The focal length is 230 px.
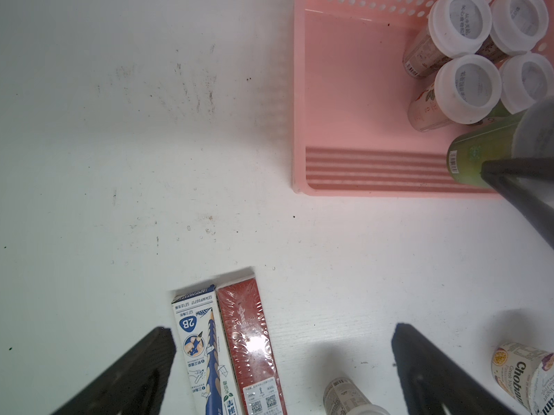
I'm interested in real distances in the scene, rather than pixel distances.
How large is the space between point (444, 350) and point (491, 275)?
0.420 ft

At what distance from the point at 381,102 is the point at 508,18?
0.155 m

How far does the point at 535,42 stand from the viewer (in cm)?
26.7

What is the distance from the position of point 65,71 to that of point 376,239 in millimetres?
422

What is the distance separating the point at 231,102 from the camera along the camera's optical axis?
295 millimetres

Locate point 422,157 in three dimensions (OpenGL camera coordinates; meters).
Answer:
(0.211, 0.068, -0.328)

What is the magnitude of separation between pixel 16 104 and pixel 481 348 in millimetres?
661

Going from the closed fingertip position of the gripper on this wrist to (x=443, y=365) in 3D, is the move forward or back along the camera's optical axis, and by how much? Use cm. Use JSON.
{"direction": "back", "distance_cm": 2.7}

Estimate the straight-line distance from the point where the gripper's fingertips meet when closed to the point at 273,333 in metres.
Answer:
0.221

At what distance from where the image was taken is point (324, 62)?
312 mm

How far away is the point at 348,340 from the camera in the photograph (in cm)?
30.6

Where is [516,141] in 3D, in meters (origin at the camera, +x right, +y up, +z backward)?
(0.171, 0.044, -0.160)

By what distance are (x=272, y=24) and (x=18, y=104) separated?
0.305 m

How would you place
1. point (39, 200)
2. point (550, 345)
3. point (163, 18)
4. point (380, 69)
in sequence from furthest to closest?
point (550, 345) > point (380, 69) > point (163, 18) > point (39, 200)

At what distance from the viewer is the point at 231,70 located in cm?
29.6

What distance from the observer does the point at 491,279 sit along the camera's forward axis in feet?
1.113

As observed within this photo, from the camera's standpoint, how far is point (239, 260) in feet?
0.952

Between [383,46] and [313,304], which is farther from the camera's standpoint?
[383,46]

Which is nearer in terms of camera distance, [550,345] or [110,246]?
[110,246]

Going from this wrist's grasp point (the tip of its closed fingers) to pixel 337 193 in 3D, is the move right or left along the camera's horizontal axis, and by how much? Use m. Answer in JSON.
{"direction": "right", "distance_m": 0.055}

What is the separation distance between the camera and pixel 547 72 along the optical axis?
0.879 feet

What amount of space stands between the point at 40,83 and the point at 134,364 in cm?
33.9

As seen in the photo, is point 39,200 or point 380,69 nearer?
point 39,200

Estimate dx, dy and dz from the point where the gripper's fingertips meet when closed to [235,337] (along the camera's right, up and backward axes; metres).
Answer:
(-0.050, -0.091, -0.175)

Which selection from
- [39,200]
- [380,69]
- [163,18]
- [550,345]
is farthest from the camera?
[550,345]

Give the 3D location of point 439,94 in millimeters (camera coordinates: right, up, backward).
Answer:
(188, 122, -260)

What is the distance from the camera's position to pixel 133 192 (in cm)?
27.6
